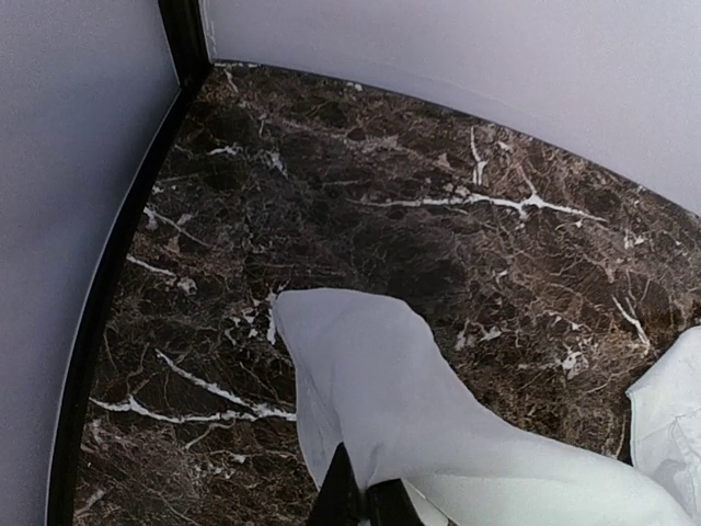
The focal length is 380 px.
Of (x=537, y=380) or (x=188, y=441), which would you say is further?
(x=537, y=380)

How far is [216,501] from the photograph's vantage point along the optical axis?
22.5cm

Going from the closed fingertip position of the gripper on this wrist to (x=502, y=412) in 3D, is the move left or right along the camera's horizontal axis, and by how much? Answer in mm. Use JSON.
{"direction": "right", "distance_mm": 127}

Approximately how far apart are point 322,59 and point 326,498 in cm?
38.0

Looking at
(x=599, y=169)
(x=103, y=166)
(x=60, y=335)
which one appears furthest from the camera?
(x=599, y=169)

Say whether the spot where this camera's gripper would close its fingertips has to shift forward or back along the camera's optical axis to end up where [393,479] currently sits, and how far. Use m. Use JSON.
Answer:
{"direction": "back", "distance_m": 0.022}

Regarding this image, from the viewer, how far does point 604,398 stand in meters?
0.284

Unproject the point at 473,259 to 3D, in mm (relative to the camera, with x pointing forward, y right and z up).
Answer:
(311, 112, 2)

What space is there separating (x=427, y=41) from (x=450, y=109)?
83 millimetres

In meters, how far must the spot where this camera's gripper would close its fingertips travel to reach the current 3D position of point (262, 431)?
0.179

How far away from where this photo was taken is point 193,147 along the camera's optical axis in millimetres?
312

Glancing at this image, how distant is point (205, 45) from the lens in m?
0.342

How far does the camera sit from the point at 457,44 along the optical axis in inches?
11.74

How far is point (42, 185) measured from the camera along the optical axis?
204 mm

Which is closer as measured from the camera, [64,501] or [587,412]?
[64,501]

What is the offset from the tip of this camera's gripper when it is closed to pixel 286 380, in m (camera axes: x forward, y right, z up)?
(0.169, -0.044, -0.032)

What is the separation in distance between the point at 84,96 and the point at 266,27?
18.8 centimetres

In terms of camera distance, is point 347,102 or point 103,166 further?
point 347,102

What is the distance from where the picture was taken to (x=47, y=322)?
0.772 feet

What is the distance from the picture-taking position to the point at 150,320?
0.261m

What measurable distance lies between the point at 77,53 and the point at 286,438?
0.319m

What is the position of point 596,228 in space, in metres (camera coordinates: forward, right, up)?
(0.343, 0.274, 0.036)

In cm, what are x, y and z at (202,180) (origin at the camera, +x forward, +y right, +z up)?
(30.4, -12.2, 7.0)

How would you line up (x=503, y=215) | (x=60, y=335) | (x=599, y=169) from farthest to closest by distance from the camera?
(x=599, y=169) → (x=503, y=215) → (x=60, y=335)

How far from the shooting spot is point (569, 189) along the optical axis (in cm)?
35.4

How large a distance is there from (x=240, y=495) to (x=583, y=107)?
475mm

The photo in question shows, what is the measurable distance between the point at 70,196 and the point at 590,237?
0.489 m
